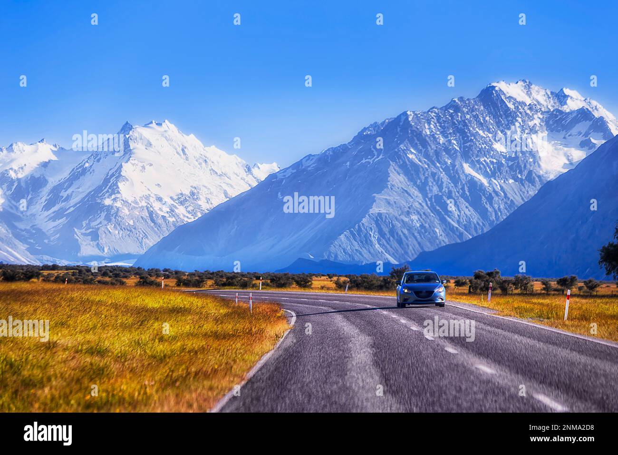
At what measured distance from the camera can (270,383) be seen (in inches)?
325

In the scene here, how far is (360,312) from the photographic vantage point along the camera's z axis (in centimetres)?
2158

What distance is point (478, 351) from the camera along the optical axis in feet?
36.2

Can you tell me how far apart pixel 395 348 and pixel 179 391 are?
537cm

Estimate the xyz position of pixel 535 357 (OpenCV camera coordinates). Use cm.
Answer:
(412, 237, 1028)

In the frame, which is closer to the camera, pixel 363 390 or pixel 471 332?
pixel 363 390

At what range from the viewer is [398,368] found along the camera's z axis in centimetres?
928

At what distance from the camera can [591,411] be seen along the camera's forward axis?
248 inches

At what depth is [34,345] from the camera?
412 inches

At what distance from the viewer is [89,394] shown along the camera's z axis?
24.4ft

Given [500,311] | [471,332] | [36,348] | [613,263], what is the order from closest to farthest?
1. [36,348]
2. [471,332]
3. [500,311]
4. [613,263]

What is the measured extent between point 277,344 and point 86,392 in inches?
231

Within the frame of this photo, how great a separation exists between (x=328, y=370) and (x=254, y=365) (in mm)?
1583

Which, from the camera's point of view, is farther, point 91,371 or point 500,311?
point 500,311

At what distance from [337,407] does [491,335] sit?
819 centimetres

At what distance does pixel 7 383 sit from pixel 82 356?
7.56 ft

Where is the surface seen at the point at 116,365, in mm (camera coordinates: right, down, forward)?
(-3203, 2293, 9391)

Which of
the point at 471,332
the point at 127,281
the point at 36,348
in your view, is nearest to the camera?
the point at 36,348

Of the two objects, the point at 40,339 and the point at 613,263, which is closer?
the point at 40,339

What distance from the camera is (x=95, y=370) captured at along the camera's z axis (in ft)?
29.3

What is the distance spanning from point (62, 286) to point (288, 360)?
1802cm

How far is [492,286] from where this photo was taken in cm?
4922
